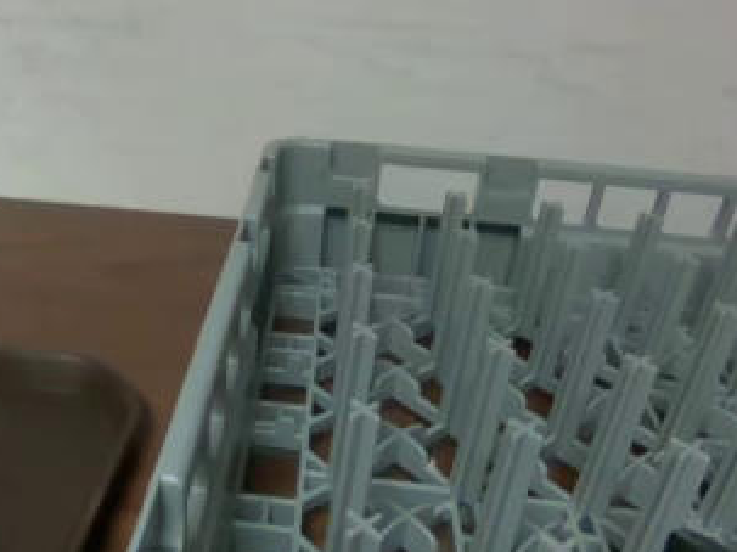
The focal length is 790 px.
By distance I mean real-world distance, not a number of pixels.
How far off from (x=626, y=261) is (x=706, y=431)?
0.113 metres

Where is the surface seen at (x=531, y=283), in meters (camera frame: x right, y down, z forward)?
(0.093, 0.005, 0.485)

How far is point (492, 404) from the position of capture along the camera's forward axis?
1.051ft

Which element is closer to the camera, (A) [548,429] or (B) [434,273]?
(A) [548,429]

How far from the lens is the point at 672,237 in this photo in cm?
50.8

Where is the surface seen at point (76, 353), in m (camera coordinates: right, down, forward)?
(-0.153, 0.041, 0.395)

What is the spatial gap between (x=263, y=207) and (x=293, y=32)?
206mm

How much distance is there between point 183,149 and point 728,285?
371 millimetres

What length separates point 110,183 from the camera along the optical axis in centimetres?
59.7

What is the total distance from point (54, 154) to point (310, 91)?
0.202 m

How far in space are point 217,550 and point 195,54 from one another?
1.283 feet

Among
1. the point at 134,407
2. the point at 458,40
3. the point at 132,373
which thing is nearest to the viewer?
the point at 134,407

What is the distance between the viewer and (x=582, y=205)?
0.549 meters

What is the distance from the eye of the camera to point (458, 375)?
0.380 metres

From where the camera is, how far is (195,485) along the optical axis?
9.57 inches

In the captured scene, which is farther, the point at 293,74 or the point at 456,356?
the point at 293,74

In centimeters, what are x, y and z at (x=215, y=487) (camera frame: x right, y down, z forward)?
(-5.3, 7.3, 26.4)

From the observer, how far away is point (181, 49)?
0.555 meters

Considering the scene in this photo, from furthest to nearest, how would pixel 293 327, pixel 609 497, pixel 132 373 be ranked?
pixel 293 327, pixel 132 373, pixel 609 497

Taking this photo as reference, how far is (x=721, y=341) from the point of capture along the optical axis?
37.6cm

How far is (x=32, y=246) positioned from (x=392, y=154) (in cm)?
25.8

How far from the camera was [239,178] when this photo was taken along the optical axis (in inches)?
23.57
